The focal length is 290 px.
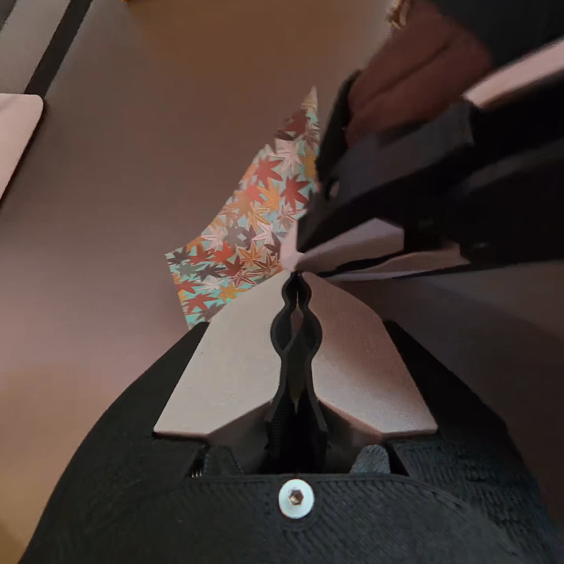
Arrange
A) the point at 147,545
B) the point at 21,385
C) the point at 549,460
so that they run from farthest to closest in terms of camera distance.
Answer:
the point at 21,385 → the point at 549,460 → the point at 147,545

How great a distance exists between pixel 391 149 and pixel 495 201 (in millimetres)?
26

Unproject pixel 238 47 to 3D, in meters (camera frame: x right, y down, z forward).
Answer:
(-0.033, -0.192, 0.255)

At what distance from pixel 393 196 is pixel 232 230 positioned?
0.13 m

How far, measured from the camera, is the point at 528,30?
0.06m

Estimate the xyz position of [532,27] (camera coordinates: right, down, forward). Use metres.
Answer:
(0.052, -0.052, 0.060)

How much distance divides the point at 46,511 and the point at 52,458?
0.22m

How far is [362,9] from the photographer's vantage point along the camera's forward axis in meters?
0.21

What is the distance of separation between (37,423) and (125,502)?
250 mm

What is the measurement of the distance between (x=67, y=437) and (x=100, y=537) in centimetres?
22.5

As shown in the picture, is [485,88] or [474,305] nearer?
[485,88]

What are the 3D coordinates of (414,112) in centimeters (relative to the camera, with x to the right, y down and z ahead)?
(3.7, -4.6, 8.1)

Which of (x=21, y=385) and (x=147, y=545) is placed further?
(x=21, y=385)

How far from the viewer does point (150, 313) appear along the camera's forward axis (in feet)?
0.71

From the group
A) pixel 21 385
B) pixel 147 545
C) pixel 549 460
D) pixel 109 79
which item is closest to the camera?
pixel 147 545

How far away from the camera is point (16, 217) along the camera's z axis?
0.32 m

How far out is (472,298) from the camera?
0.14 metres

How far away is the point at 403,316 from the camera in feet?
0.48

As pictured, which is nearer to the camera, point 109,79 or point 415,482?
point 415,482

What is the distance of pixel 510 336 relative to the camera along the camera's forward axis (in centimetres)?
12.7

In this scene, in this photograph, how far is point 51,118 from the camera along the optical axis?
0.34 m

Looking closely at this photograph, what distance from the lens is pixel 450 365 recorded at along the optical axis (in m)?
0.13

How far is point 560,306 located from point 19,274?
0.40 meters
